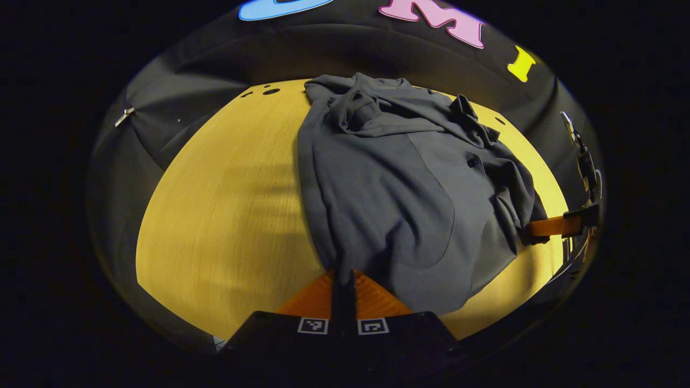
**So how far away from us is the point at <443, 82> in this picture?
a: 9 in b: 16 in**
b

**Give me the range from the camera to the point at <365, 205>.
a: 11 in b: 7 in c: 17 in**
b

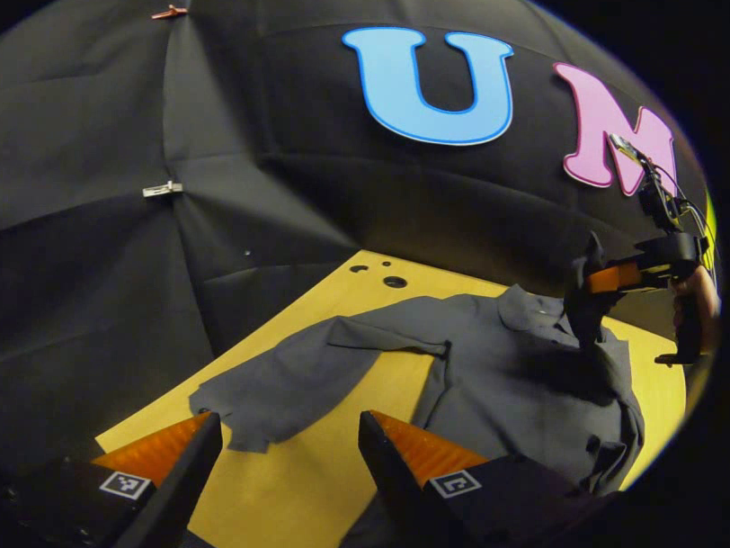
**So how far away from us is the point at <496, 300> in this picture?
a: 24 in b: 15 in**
a

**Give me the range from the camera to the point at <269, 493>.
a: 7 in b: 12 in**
a

